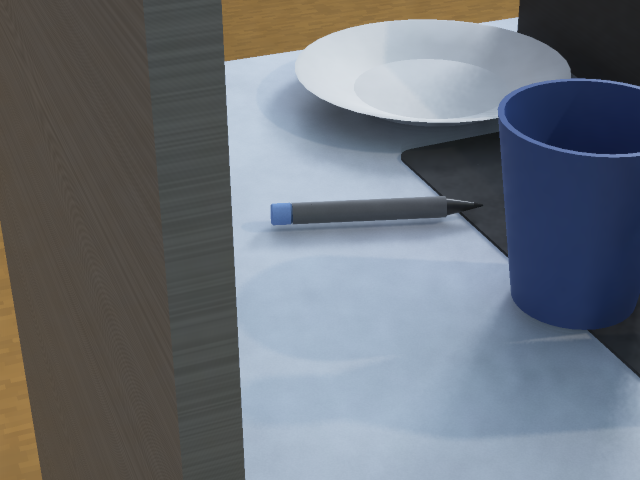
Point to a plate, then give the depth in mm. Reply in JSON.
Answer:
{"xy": [426, 70], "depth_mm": 835}

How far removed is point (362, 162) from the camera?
2.368 ft

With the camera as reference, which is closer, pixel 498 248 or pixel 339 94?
pixel 498 248

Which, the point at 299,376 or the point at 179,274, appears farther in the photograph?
the point at 299,376

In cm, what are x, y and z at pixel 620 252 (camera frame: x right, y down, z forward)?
(13.6, 0.6, 53.4)

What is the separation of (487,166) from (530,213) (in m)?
0.179

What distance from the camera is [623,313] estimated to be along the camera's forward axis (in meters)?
0.563

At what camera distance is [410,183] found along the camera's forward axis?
69.7 centimetres

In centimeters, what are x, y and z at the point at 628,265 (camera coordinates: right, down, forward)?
(14.2, 1.2, 54.1)

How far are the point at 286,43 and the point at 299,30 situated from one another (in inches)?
3.94

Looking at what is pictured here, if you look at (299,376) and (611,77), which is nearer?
(299,376)

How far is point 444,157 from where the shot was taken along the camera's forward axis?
0.723 metres

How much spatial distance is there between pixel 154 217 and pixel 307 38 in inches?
108.20

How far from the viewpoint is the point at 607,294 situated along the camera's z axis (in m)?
0.548

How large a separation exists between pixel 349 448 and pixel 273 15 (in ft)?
9.126

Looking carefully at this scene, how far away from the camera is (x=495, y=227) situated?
64.7 centimetres

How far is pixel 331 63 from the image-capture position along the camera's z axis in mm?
825

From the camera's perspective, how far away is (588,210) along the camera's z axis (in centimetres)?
51.8
